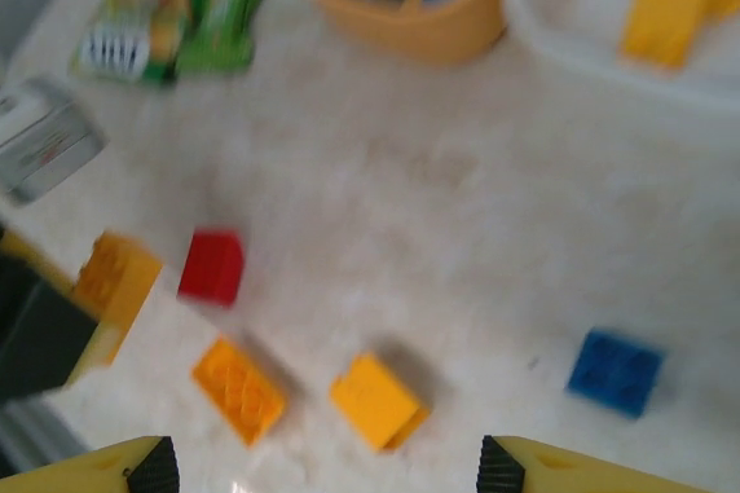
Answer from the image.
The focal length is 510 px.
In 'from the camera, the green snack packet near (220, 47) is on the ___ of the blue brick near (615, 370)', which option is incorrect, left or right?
right
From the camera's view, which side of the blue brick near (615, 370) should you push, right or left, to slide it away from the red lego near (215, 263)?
left
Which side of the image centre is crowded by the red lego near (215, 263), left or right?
left
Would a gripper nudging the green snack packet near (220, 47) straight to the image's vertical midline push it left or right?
right
